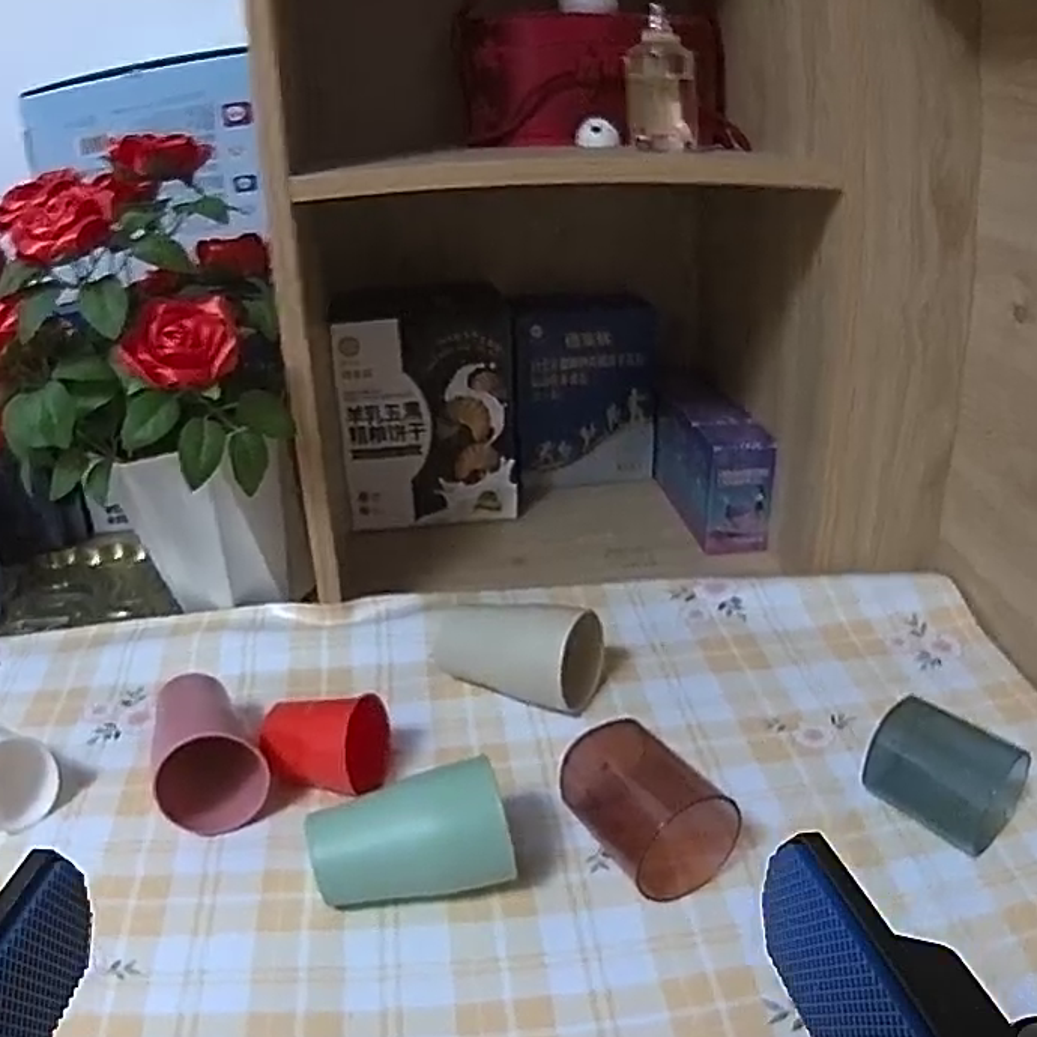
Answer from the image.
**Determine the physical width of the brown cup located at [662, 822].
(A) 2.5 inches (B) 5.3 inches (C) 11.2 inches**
(A) 2.5 inches

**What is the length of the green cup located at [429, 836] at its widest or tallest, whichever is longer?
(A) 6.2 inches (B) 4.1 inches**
(B) 4.1 inches

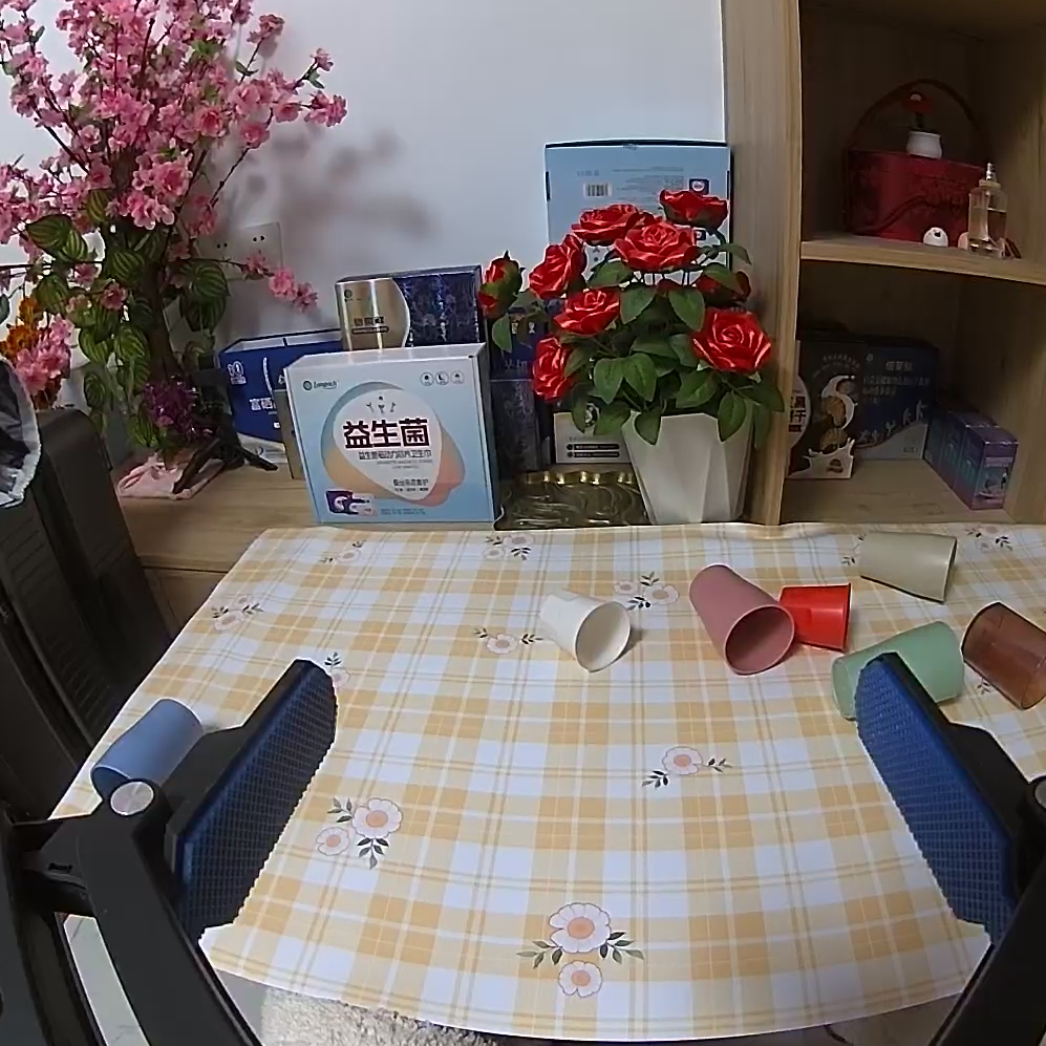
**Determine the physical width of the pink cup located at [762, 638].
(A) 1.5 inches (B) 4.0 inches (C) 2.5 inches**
(C) 2.5 inches

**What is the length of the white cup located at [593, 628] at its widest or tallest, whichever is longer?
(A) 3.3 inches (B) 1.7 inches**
(A) 3.3 inches

